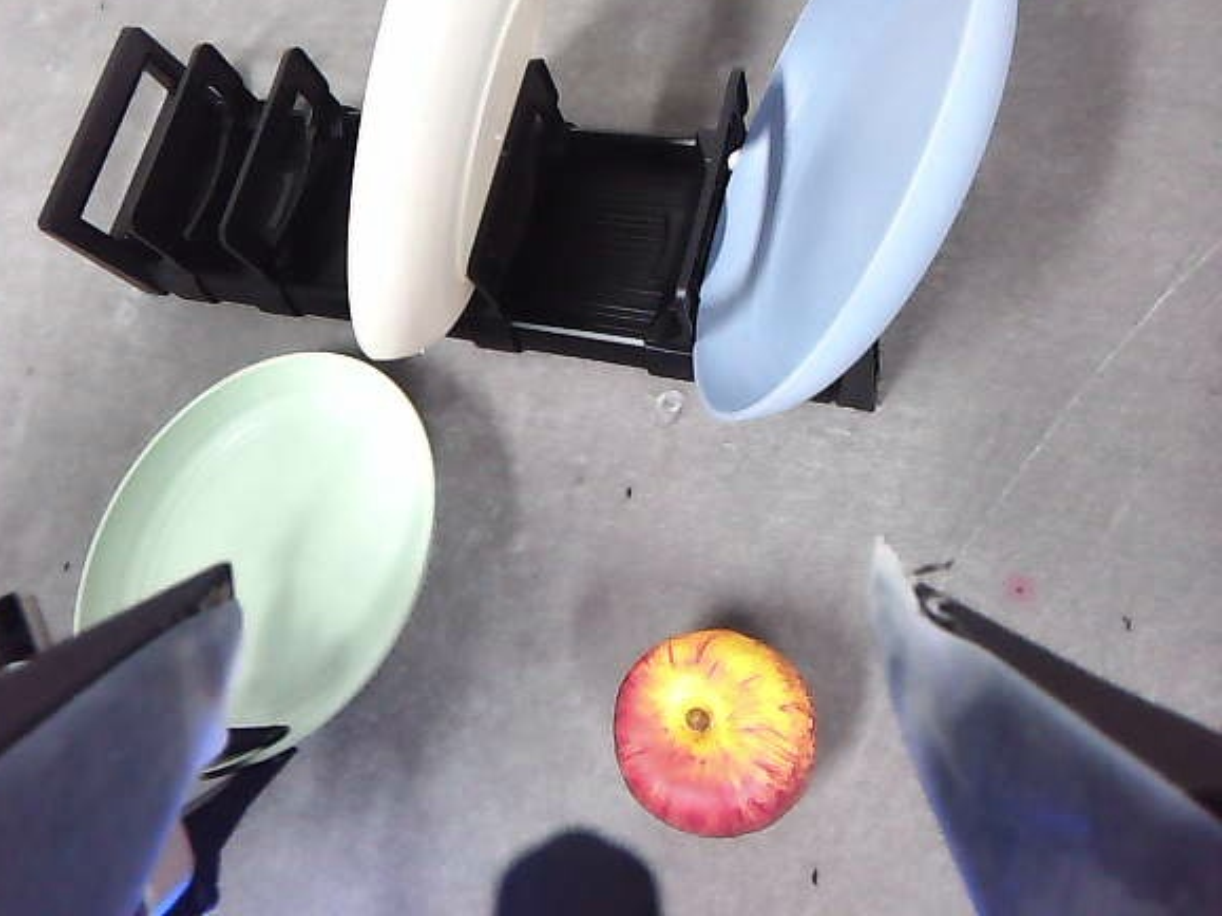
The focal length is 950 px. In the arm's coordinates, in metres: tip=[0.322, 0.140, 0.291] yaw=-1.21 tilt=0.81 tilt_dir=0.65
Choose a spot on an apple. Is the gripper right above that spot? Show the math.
Apple: pixel (712, 720)
Spot straight below the gripper: (730, 717)
Error right in the picture ≈ -0.006 m
Error up in the picture ≈ -0.001 m
Picture right, in the arm's axes = (cos(yaw), sin(yaw)) = (cos(-1.21), sin(-1.21)) = (0.353, -0.936)
Picture up, in the arm's axes = (-sin(yaw), cos(yaw)) = (0.936, 0.353)
Move = error right × picture right + error up × picture up = -0.006 × (0.353, -0.936) + (-0.001) × (0.936, 0.353) = (-0.003, 0.005) m
Target = tip + move = (0.322, 0.140) + (-0.003, 0.005) = (0.319, 0.145) m
Distance to move = √((-0.003)² + 0.005²) = 0.006 m
Lined up (within 0.02 m)? 0.006 < 0.02, so yes
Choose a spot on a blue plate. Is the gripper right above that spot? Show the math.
Blue plate: pixel (872, 125)
Spot straight below the gripper: (730, 717)
Error right in the picture ≈ 0.067 m
Error up in the picture ≈ 0.202 m
Picture right, in the arm's axes = (cos(yaw), sin(yaw)) = (cos(-1.21), sin(-1.21)) = (0.353, -0.936)
Picture up, in the arm's axes = (-sin(yaw), cos(yaw)) = (0.936, 0.353)
Move = error right × picture right + error up × picture up = 0.067 × (0.353, -0.936) + 0.202 × (0.936, 0.353) = (0.213, 0.009) m
Target = tip + move = (0.322, 0.140) + (0.213, 0.009) = (0.535, 0.149) m
Distance to move = √(0.213² + 0.009²) = 0.213 m
Lined up (within 0.02 m)? 0.213 ≥ 0.02, so no
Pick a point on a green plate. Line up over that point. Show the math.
Green plate: pixel (290, 473)
Spot straight below the gripper: (730, 717)
Error right in the picture ≈ -0.215 m
Error up in the picture ≈ 0.121 m
Picture right, in the arm's axes = (cos(yaw), sin(yaw)) = (cos(-1.21), sin(-1.21)) = (0.353, -0.936)
Picture up, in the arm's axes = (-sin(yaw), cos(yaw)) = (0.936, 0.353)
Move = error right × picture right + error up × picture up = -0.215 × (0.353, -0.936) + 0.121 × (0.936, 0.353) = (0.037, 0.244) m
Target = tip + move = (0.322, 0.140) + (0.037, 0.244) = (0.359, 0.384) m
Distance to move = √(0.037² + 0.244²) = 0.247 m
Lined up before moving (within 0.02 m)? 0.247 ≥ 0.02, so no
